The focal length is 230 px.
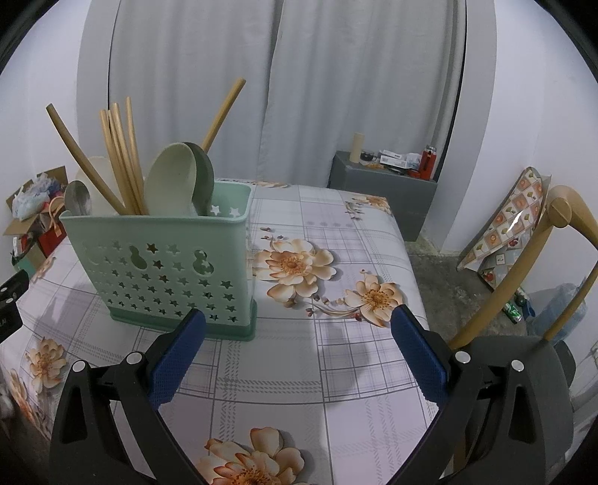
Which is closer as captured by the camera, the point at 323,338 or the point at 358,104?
the point at 323,338

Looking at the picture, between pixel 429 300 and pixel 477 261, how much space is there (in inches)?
19.36

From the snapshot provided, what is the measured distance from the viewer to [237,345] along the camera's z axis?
0.701ft

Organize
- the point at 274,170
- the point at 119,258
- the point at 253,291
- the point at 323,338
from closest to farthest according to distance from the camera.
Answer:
the point at 119,258, the point at 323,338, the point at 253,291, the point at 274,170

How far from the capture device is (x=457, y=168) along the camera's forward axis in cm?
101.9

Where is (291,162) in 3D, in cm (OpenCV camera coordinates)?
(-2.8, -45.8, 120.2)

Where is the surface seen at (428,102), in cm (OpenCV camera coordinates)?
(82.3, -89.7, 104.9)

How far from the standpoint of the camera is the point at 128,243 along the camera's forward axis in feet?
0.465

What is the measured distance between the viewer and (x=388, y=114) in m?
1.101

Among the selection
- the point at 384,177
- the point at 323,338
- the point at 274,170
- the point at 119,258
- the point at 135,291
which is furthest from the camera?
the point at 274,170

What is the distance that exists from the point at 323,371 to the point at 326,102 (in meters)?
1.207

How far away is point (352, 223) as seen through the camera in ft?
1.407

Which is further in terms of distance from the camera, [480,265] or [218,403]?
[480,265]

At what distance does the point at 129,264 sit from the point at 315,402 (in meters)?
0.201

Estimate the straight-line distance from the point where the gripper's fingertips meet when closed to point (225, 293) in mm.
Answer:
75

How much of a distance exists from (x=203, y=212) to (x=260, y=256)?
178 millimetres

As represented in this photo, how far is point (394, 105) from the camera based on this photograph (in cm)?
106.4

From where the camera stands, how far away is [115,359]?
0.166m

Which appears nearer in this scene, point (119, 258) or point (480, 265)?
point (119, 258)

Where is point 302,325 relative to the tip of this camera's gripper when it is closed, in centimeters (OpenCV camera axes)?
(0.6, 5.0, 11.4)

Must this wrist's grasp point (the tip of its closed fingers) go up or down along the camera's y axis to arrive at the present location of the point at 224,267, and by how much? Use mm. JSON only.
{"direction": "up", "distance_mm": 21}

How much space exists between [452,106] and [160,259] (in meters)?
1.587

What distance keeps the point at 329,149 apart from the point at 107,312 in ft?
3.991

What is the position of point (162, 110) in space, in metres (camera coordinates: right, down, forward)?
(-0.752, -0.764, 0.957)

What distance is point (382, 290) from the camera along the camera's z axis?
0.959 ft

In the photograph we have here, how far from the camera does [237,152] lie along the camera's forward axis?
114.6cm

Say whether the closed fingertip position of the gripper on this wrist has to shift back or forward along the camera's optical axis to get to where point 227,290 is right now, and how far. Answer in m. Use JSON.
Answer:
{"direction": "forward", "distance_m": 0.045}
